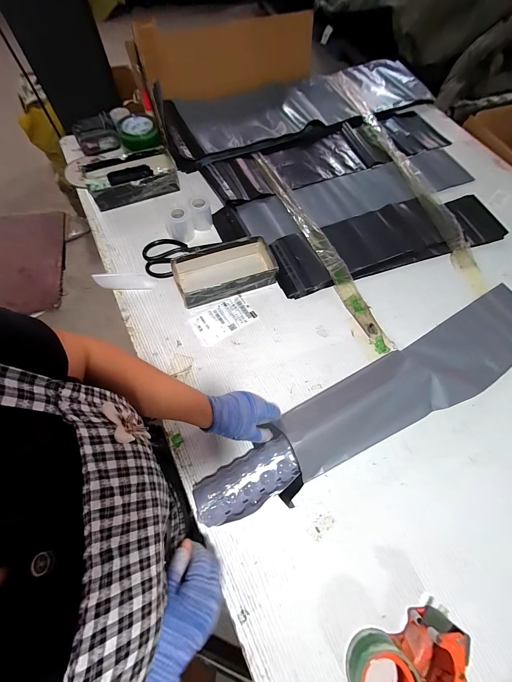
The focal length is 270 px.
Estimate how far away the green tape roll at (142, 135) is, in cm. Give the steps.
Edge pixels: (118, 133), (160, 133)
Physical size ≈ 11.2 cm
Size in the image = 160 − 118 = 42 px
Distance from the camera = focal length × physical size / size in the image = 270 × 11.2 / 42 = 72.0 cm
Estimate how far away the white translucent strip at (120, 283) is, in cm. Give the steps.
Edge pixels: (94, 281), (155, 281)
Physical size ≈ 13.5 cm
Size in the image = 155 − 94 = 61 px
Distance from the camera = focal length × physical size / size in the image = 270 × 13.5 / 61 = 59.8 cm
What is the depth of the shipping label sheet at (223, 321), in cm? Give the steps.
Edge pixels: (196, 336), (249, 304)
Physical size ≈ 13.5 cm
Size in the image = √((249 − 196)² + (336 − 304)²) = 62 px
Distance from the camera = focal length × physical size / size in the image = 270 × 13.5 / 62 = 58.8 cm
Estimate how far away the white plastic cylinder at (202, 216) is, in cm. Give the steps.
Edge pixels: (199, 198), (204, 231)
Physical size ≈ 8.4 cm
Size in the image = √((204 − 199)² + (231 − 198)²) = 33 px
Distance from the camera = focal length × physical size / size in the image = 270 × 8.4 / 33 = 68.7 cm
